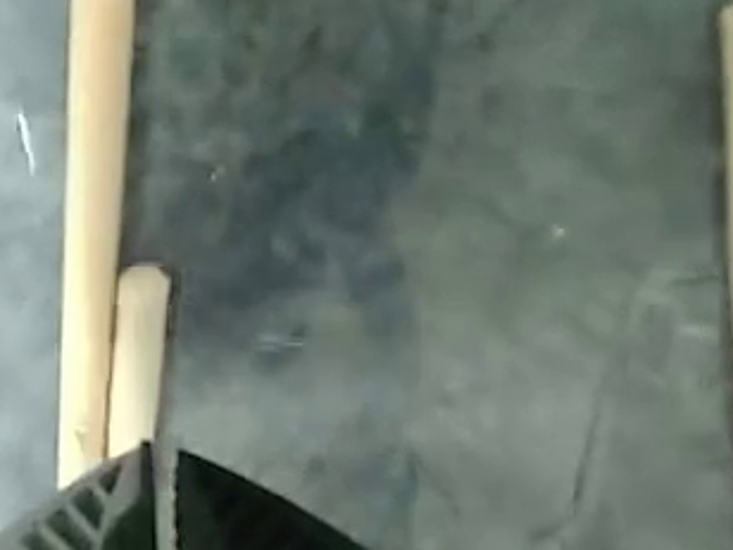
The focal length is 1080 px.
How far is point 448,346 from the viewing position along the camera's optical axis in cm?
13.7

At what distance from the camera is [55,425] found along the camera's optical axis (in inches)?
5.50

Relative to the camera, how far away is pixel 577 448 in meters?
0.144

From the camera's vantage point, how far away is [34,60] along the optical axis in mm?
112

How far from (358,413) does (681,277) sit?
0.042 m

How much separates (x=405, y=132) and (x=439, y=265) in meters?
0.018

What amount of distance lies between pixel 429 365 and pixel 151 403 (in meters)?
0.036

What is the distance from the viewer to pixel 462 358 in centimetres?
13.8

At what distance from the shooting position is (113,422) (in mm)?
138

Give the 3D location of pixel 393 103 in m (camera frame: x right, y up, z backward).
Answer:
(0.003, 0.019, -0.122)

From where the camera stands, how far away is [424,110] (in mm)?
122

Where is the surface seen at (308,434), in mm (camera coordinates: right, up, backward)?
(-8, -21, -141)

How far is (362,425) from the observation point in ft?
0.463

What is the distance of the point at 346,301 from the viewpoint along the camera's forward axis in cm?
13.3

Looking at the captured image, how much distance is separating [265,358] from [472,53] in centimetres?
4.5

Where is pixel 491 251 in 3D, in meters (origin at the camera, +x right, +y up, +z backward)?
(0.015, 0.003, -0.131)

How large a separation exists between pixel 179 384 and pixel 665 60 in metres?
0.068
